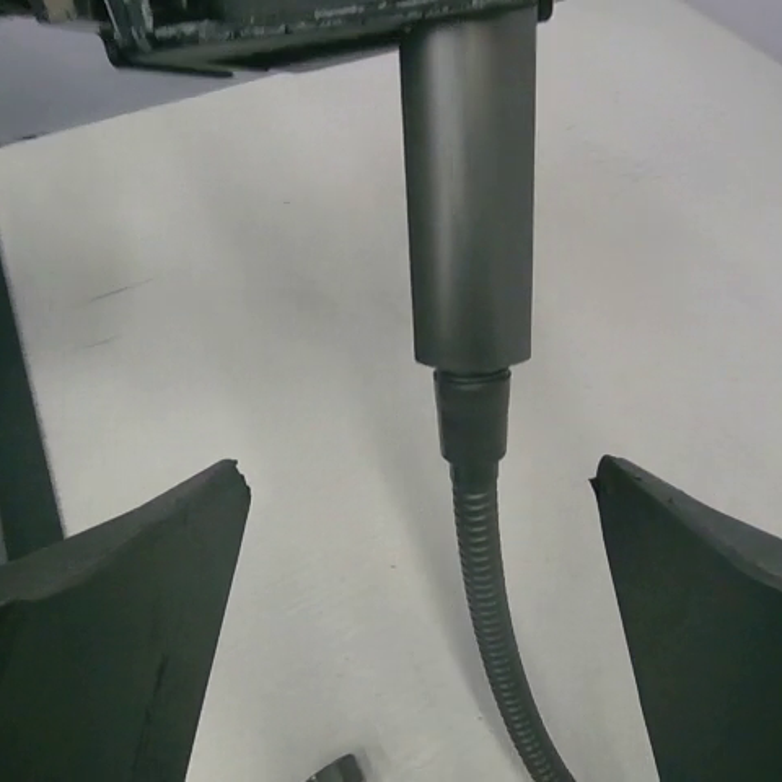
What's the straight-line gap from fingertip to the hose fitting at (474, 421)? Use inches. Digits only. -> 1.2
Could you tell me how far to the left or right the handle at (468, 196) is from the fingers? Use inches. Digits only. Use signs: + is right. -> +0.4
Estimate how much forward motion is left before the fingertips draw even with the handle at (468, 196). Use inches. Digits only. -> 2.0
